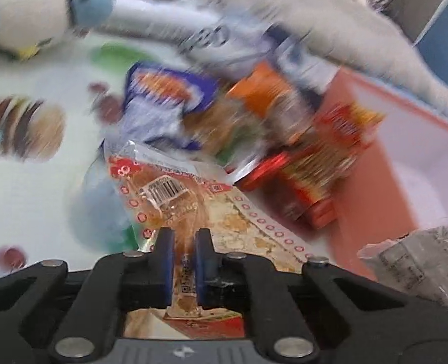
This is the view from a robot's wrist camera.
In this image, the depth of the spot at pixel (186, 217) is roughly 6.3 in.
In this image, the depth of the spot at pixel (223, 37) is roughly 20.4 in.
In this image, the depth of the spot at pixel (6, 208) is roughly 10.9 in.
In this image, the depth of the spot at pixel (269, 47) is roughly 19.4 in.
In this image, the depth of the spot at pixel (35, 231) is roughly 11.0 in.
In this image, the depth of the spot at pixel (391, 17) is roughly 74.0 in.
